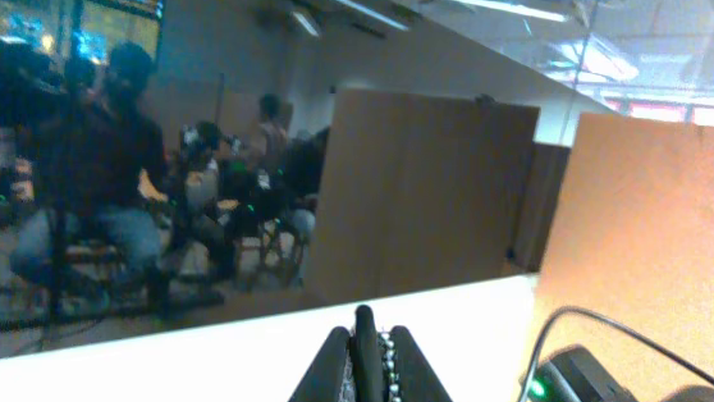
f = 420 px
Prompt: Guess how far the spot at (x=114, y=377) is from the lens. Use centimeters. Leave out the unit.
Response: 40.3

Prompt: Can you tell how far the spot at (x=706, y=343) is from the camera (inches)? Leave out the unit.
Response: 26.6

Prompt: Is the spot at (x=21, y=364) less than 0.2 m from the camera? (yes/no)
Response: no

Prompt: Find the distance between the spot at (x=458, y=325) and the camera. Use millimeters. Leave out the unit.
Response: 773

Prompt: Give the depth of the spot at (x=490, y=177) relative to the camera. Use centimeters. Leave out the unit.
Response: 78.4

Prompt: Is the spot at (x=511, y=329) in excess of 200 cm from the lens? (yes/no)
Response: no

